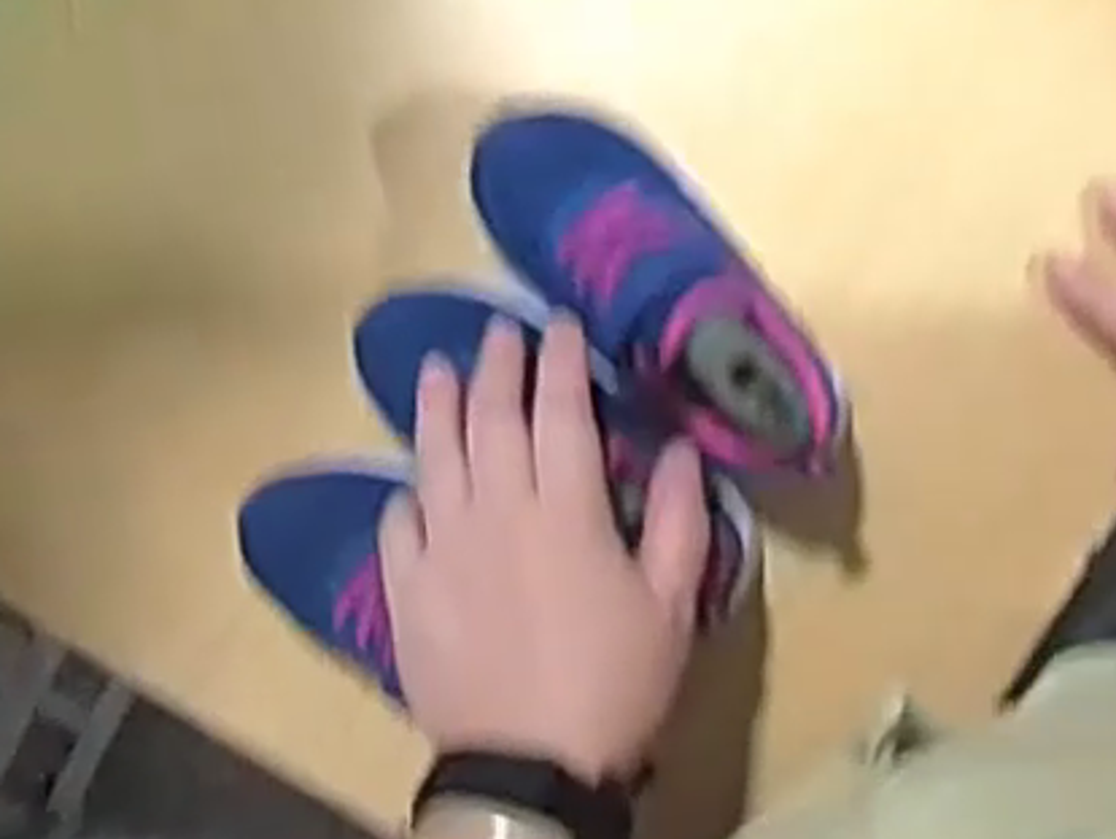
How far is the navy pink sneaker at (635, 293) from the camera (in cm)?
60.7
